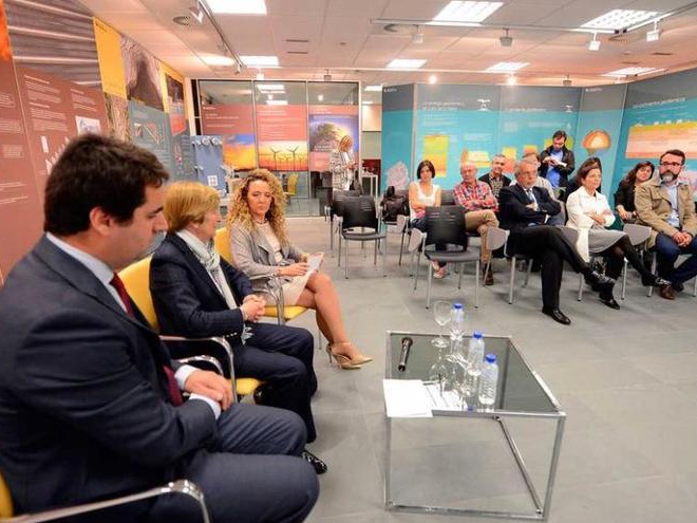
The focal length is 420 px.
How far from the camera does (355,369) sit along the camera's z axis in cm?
273

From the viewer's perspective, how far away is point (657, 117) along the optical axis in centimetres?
601

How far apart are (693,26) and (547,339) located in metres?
5.45

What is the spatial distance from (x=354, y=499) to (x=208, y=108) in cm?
861

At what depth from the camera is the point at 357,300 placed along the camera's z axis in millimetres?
3957

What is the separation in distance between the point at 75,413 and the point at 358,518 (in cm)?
122

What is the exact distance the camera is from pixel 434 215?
13.2 ft

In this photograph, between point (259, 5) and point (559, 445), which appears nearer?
point (559, 445)

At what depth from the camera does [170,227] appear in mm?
1767

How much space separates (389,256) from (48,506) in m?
4.90

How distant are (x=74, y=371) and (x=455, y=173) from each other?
7.20 metres

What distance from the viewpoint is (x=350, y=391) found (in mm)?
2484

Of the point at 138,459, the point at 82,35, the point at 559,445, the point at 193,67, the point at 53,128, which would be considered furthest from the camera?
the point at 193,67

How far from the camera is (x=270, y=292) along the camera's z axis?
2378 mm

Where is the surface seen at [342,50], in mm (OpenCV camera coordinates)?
(-92, -3436, 6775)

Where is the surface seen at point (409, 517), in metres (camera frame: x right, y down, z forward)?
(0.24, 1.01, 1.65)

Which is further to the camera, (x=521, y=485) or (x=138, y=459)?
(x=521, y=485)

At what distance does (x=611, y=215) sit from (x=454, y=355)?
9.80 ft

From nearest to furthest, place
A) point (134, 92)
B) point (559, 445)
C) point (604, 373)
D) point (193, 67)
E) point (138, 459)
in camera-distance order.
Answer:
1. point (138, 459)
2. point (559, 445)
3. point (604, 373)
4. point (134, 92)
5. point (193, 67)

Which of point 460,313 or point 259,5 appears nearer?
point 460,313

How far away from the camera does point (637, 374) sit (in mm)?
2664

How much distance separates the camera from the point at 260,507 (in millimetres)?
1098

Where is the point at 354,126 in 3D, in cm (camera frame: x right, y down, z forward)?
(13, -292, 898)
